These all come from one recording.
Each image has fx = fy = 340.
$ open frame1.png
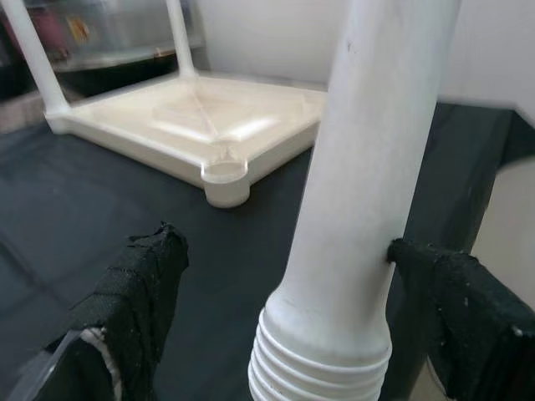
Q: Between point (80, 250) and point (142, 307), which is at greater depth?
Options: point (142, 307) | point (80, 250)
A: point (80, 250)
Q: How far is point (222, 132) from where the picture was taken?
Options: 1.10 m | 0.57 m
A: 0.57 m
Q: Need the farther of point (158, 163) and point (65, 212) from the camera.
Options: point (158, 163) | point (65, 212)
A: point (158, 163)
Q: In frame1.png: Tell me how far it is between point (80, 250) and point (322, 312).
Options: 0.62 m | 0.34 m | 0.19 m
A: 0.34 m
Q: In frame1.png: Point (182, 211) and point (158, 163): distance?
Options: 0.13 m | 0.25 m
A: 0.13 m
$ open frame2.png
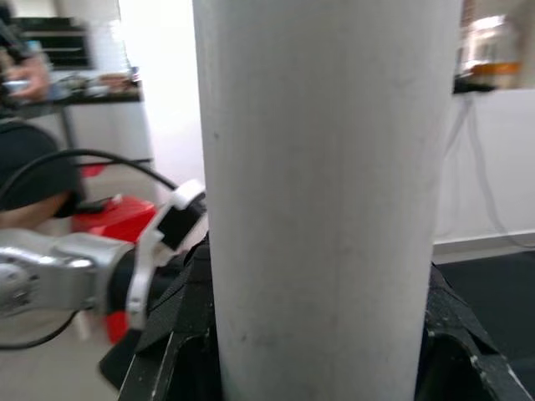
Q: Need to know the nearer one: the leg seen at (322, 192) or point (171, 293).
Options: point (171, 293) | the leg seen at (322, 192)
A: the leg seen at (322, 192)
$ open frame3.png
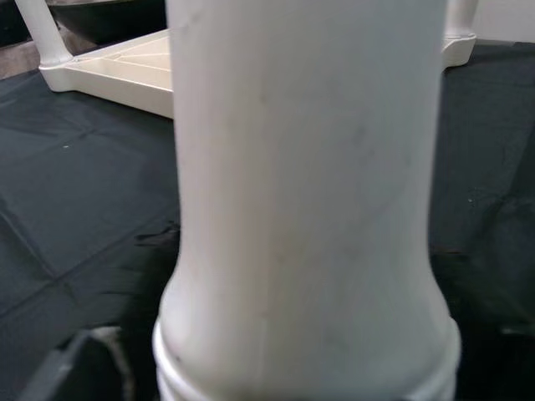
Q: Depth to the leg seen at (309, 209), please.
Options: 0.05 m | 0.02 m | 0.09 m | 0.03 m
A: 0.05 m
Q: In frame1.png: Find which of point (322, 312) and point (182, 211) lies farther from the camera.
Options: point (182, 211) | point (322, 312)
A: point (182, 211)
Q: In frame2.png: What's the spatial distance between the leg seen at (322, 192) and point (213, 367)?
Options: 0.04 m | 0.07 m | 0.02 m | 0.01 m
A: 0.04 m
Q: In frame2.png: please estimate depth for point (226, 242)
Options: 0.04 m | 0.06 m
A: 0.06 m
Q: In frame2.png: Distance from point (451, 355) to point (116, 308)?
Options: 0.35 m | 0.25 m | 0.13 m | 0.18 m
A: 0.25 m
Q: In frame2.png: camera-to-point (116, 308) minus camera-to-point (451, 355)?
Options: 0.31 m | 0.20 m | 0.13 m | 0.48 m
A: 0.20 m
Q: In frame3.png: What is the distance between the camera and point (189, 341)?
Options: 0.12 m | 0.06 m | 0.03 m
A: 0.06 m
